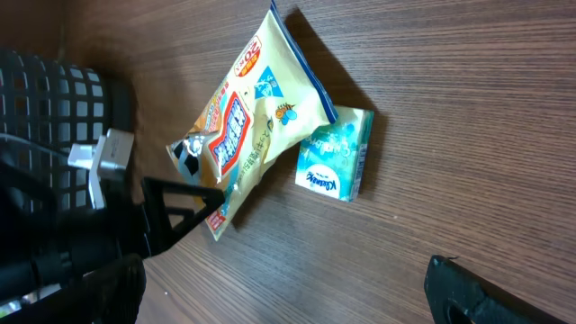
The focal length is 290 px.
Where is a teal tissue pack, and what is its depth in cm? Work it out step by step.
Location: (333, 148)
Endpoints: (324, 194), (341, 106)
Size in pixels = sqrt((341 - 324)**2 + (194 - 106)**2) = 90 px
Physical size ~ 7.2 cm
Distance = focal length * physical size / size in pixels = 290 * 7.2 / 90 = 23.2 cm
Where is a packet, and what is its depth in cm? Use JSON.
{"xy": [268, 106], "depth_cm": 24.5}
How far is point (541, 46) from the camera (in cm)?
17.4
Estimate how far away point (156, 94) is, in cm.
43.2
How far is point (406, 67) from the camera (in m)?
0.221
